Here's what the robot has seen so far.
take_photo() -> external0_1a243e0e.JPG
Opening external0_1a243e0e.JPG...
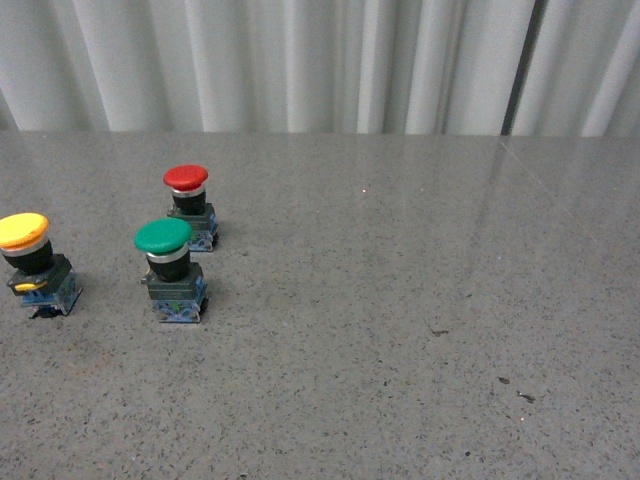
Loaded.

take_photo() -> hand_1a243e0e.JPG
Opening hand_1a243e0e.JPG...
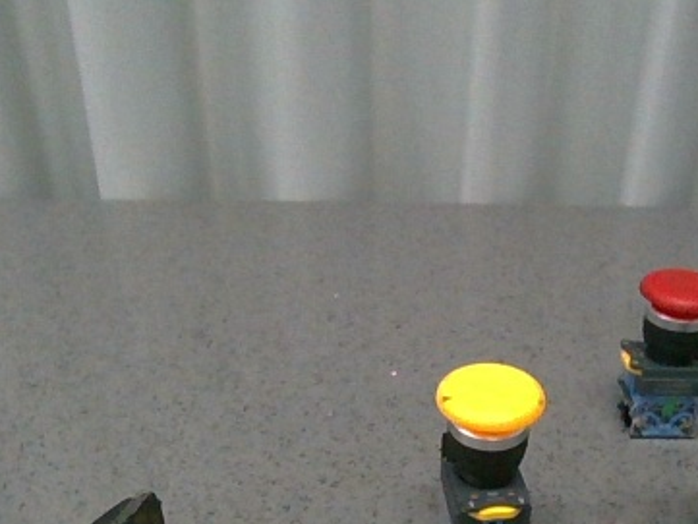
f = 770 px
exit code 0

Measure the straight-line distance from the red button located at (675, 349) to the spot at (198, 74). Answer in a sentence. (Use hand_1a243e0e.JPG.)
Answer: The red button located at (675, 349) and the spot at (198, 74) are 48.8 centimetres apart.
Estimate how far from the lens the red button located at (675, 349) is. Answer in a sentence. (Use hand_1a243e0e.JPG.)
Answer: The range from the camera to the red button located at (675, 349) is 34.5 centimetres.
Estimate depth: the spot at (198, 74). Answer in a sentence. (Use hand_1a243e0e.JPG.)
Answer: Looking through the camera, the spot at (198, 74) is about 69.3 centimetres away.
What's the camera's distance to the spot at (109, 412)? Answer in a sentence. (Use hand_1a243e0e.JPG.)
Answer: From the lens, the spot at (109, 412) is about 40.0 centimetres away.
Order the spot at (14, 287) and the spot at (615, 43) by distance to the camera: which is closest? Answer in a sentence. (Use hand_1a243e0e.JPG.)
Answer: In the comparison between the spot at (14, 287) and the spot at (615, 43), the closer to the camera is the spot at (14, 287).
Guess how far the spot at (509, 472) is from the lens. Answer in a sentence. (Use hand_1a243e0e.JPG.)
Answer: The camera sees the spot at (509, 472) at a depth of 27.3 centimetres.
